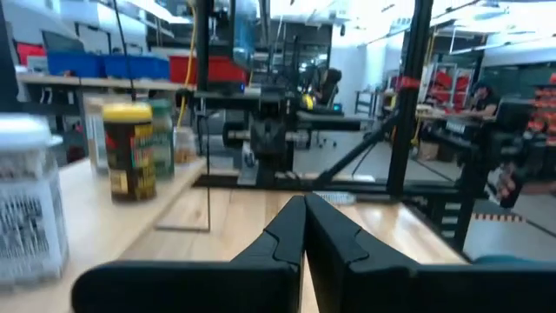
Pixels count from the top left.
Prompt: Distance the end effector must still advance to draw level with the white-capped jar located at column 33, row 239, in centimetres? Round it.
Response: 6 centimetres.

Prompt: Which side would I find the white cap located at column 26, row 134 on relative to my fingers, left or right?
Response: Left.

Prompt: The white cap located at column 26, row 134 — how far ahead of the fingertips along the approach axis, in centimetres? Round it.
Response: 7 centimetres.

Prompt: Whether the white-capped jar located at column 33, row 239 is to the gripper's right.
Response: No.

